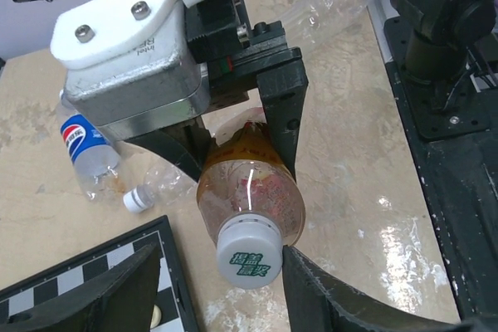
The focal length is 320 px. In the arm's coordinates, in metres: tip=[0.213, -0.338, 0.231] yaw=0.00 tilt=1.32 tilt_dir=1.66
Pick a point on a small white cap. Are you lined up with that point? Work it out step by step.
Small white cap: pixel (250, 245)
Going straight down, the gripper lands at: (219, 255)
Gap right in the image ≈ 0.016 m
Gap up in the image ≈ 0.001 m
Image right, in the arm's axes = (cos(yaw), sin(yaw)) = (cos(0.00), sin(0.00)) = (1.000, 0.000)
Image up, in the arm's axes = (-sin(yaw), cos(yaw)) = (0.000, 1.000)
Move = gap right × image right + gap up × image up = 0.016 × (1.000, 0.000) + 0.001 × (0.000, 1.000) = (0.016, 0.001) m
Goal = tip + move = (0.213, -0.338) + (0.016, 0.001) = (0.229, -0.337) m
Length of the move = √(0.016² + 0.001²) = 0.016 m
Lined up (within 0.02 m)? 0.016 < 0.02, so yes
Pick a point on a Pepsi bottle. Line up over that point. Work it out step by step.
Pepsi bottle: pixel (102, 174)
Going straight down, the gripper lands at: (219, 255)
Gap right in the image ≈ -0.225 m
Gap up in the image ≈ 0.177 m
Image right, in the arm's axes = (cos(yaw), sin(yaw)) = (cos(0.00), sin(0.00)) = (1.000, 0.000)
Image up, in the arm's axes = (-sin(yaw), cos(yaw)) = (0.000, 1.000)
Move = gap right × image right + gap up × image up = -0.225 × (1.000, 0.000) + 0.177 × (0.000, 1.000) = (-0.225, 0.177) m
Goal = tip + move = (0.213, -0.338) + (-0.225, 0.177) = (-0.012, -0.161) m
Length of the move = √((-0.225)² + 0.177²) = 0.286 m
Lined up to begin with (within 0.02 m)? 0.286 ≥ 0.02, so no
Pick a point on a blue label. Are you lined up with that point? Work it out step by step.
Blue label: pixel (80, 134)
Going straight down, the gripper lands at: (219, 255)
Gap right in the image ≈ -0.260 m
Gap up in the image ≈ 0.235 m
Image right, in the arm's axes = (cos(yaw), sin(yaw)) = (cos(0.00), sin(0.00)) = (1.000, 0.000)
Image up, in the arm's axes = (-sin(yaw), cos(yaw)) = (0.000, 1.000)
Move = gap right × image right + gap up × image up = -0.260 × (1.000, 0.000) + 0.235 × (0.000, 1.000) = (-0.260, 0.235) m
Goal = tip + move = (0.213, -0.338) + (-0.260, 0.235) = (-0.047, -0.103) m
Length of the move = √((-0.260)² + 0.235²) = 0.350 m
Lined up (within 0.02 m)? 0.350 ≥ 0.02, so no
